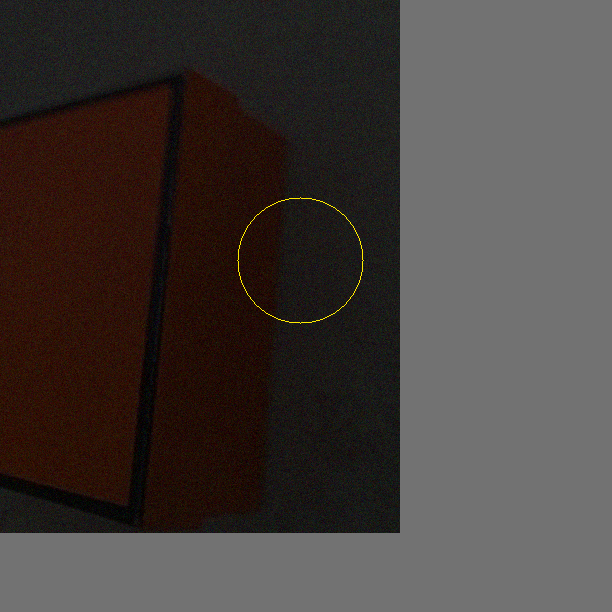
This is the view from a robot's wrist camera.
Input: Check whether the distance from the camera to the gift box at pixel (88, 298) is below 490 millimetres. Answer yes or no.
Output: yes
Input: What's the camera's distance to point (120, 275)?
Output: 254 millimetres
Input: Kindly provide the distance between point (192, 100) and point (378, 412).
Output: 124 millimetres
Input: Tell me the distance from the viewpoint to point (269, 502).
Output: 287 millimetres
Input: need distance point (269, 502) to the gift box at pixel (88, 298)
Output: 103 millimetres
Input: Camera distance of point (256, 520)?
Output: 289 millimetres
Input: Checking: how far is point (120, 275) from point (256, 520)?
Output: 109 millimetres
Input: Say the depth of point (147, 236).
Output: 250 millimetres
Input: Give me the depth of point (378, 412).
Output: 269 millimetres
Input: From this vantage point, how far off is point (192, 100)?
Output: 256 millimetres
